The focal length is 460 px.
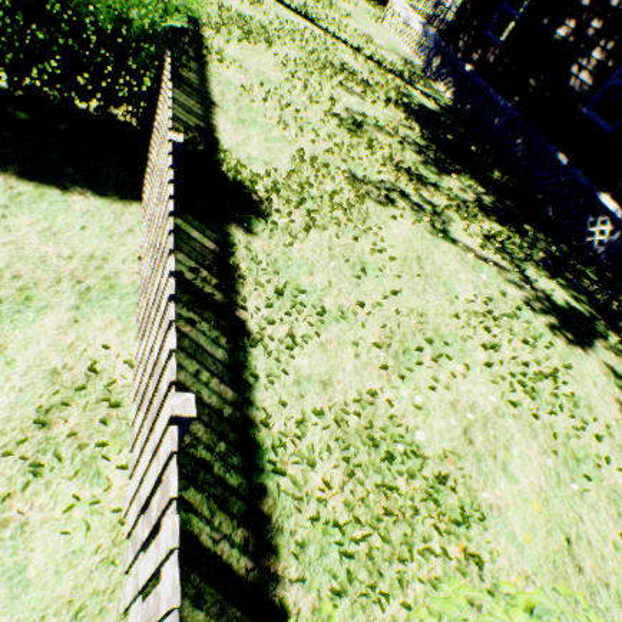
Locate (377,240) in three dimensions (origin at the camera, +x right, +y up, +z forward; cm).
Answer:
(98, 107, 697)

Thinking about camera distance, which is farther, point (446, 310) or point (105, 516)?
point (446, 310)

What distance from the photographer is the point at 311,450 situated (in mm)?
3945

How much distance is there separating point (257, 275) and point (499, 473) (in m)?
3.26

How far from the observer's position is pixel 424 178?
9.52 meters

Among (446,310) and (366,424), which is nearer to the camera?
(366,424)

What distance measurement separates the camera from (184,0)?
518cm

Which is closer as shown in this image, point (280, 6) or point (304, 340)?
point (304, 340)

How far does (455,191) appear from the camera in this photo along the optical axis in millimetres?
9763

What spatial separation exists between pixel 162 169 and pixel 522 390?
495 centimetres

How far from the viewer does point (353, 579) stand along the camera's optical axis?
3.34m

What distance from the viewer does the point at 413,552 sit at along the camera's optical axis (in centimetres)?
381

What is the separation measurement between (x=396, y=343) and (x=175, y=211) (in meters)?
3.05

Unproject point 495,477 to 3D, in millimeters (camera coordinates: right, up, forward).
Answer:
(1819, -1662, 4778)

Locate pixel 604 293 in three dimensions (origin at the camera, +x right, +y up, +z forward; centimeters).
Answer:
(569, 36, 946)

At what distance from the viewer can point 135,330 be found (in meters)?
3.98

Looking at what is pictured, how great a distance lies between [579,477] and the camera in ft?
17.6

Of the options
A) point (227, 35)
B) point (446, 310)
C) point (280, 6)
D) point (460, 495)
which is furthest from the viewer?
point (280, 6)

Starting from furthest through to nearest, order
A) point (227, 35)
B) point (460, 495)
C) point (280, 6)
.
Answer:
point (280, 6) > point (227, 35) > point (460, 495)

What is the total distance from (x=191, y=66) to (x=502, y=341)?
282 inches

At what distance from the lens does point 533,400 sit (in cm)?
594

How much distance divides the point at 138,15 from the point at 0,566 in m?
5.02

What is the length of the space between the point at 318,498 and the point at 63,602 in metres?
1.87
